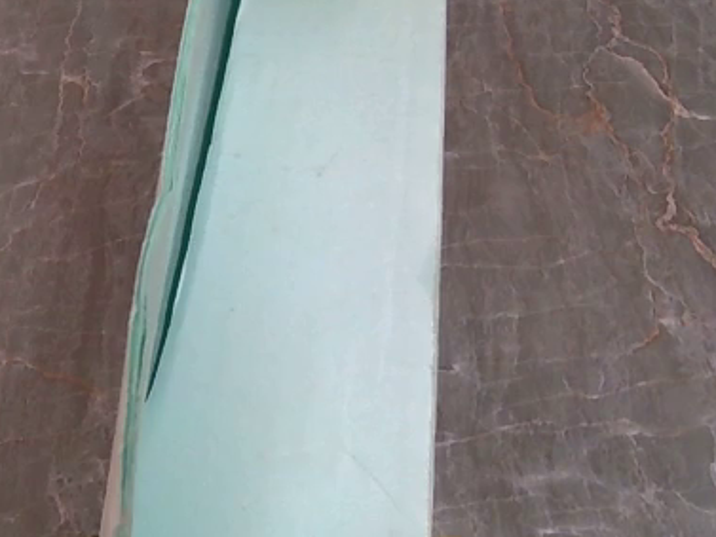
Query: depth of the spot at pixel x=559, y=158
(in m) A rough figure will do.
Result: Around 0.25 m.
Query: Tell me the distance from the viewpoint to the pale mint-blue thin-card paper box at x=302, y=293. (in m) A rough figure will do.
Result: Around 0.11 m.
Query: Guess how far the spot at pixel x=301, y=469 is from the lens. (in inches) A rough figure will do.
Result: Around 4 in.
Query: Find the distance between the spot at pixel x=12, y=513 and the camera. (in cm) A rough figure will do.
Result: Around 19 cm.
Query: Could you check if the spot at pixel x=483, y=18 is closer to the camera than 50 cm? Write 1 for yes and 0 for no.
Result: 1
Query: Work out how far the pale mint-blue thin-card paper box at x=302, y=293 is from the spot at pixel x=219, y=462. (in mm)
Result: Around 27 mm.
